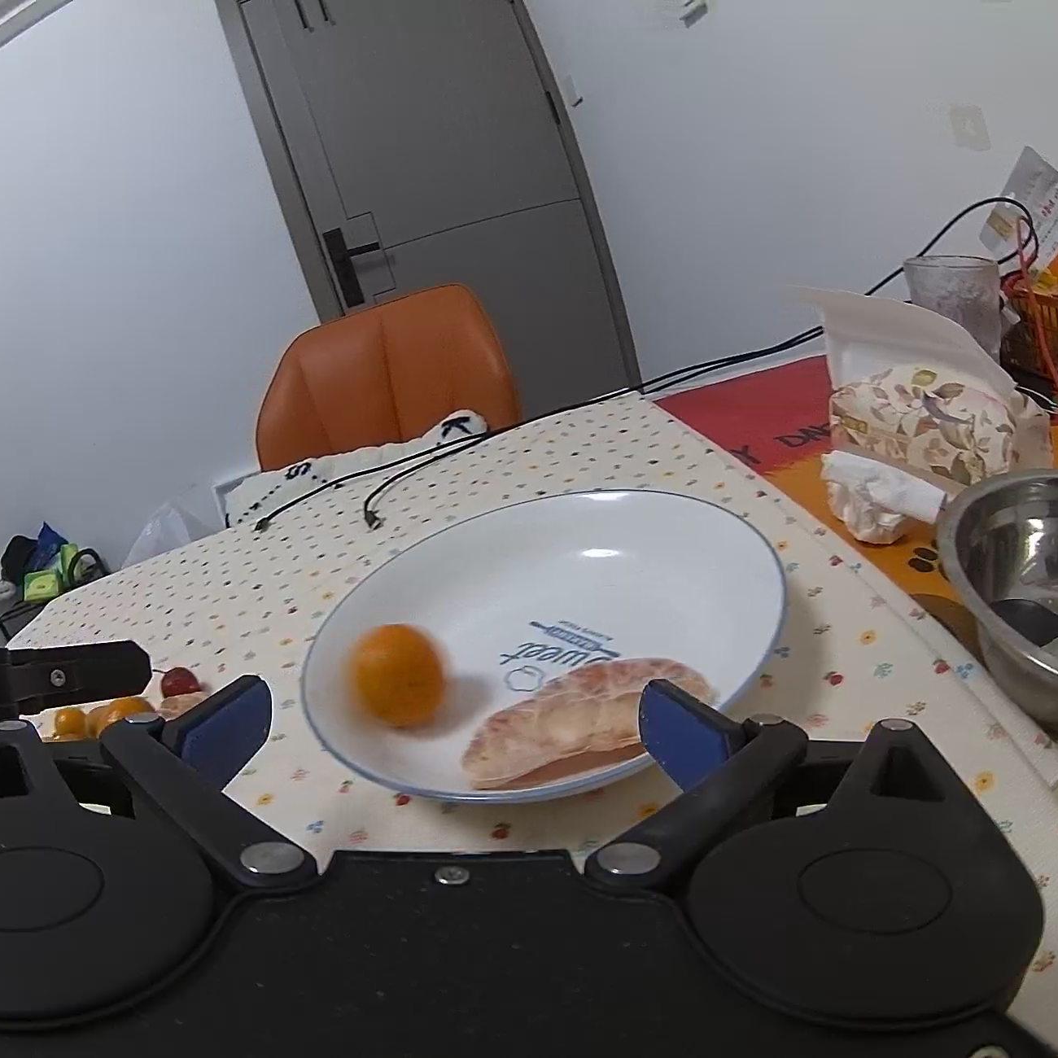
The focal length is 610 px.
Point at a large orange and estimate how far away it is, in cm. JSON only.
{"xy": [395, 670], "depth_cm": 24.0}
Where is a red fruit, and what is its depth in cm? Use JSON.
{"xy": [179, 681], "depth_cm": 32.6}
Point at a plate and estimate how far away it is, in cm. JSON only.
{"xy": [536, 589], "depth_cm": 31.7}
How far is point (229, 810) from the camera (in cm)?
6.4
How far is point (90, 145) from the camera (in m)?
1.35
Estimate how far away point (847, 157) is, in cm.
61.0
